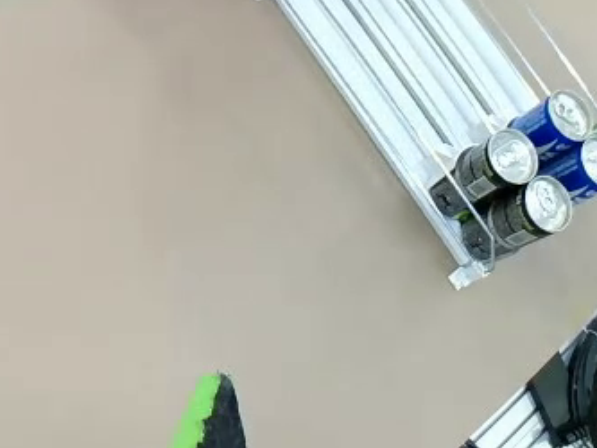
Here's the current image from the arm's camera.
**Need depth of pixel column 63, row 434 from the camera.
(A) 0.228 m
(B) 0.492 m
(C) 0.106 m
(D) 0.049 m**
B

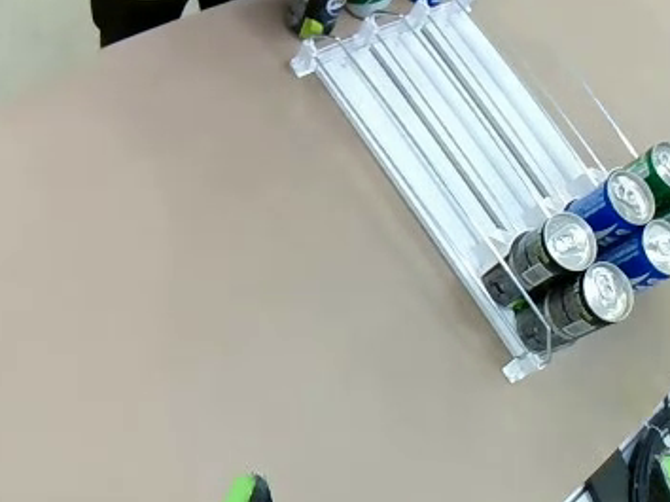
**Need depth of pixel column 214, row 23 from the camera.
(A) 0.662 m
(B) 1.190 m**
A

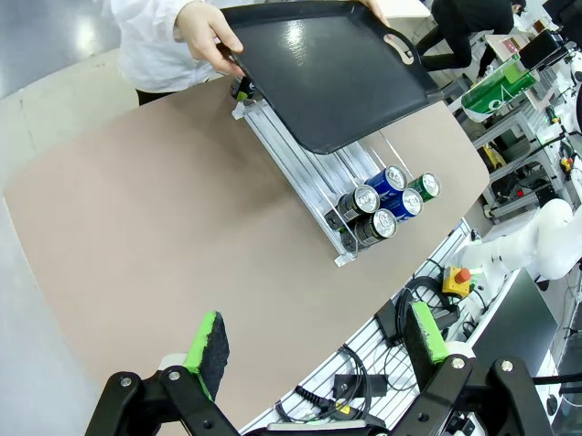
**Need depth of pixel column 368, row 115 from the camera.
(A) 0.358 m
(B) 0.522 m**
B

